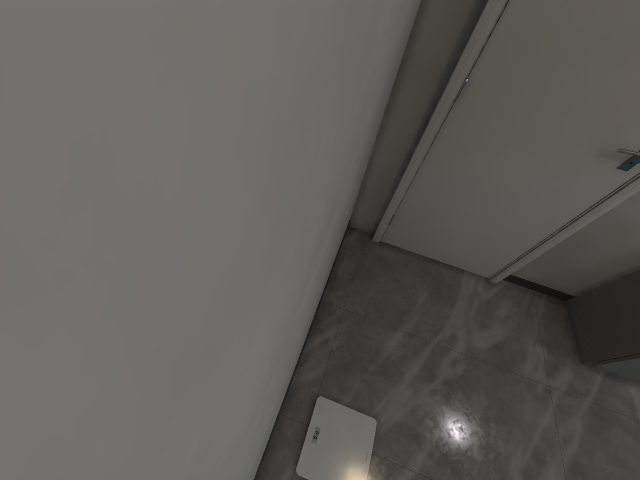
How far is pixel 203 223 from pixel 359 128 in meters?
0.333

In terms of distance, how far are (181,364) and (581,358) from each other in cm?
224.4

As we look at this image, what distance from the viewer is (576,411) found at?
53.40 inches

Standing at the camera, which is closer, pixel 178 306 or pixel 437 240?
pixel 178 306

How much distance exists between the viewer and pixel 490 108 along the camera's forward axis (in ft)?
3.356

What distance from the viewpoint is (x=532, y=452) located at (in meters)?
1.229

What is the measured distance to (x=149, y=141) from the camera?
0.041 metres

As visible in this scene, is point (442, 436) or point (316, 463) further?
point (442, 436)

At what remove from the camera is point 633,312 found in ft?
4.400

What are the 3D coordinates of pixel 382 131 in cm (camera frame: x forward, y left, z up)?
(128.3, -31.3, 54.4)

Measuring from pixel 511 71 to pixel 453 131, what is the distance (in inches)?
10.48

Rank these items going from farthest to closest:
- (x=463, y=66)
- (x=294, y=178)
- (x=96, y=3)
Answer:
1. (x=463, y=66)
2. (x=294, y=178)
3. (x=96, y=3)

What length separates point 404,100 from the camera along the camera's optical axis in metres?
1.144

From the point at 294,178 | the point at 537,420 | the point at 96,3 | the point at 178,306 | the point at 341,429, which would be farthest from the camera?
the point at 537,420

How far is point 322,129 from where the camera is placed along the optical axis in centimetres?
15.0

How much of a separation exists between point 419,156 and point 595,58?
0.614 metres

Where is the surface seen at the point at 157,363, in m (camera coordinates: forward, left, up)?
(0.065, 0.042, -0.032)

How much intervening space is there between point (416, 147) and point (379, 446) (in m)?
1.410

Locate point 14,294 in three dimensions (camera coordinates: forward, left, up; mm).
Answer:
(31, 36, -7)

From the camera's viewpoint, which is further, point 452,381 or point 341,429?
point 452,381

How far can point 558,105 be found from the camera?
94.6cm

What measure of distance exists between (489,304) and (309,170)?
1.933m

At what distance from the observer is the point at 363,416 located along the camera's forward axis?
1.214 m
